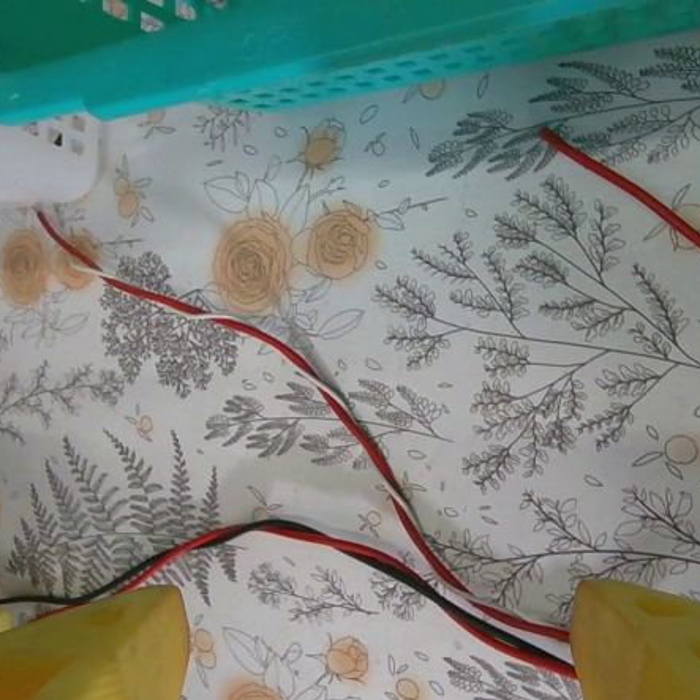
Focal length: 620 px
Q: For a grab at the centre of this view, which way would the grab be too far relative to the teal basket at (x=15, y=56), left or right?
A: right
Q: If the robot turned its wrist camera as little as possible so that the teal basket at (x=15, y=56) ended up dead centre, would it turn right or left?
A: left
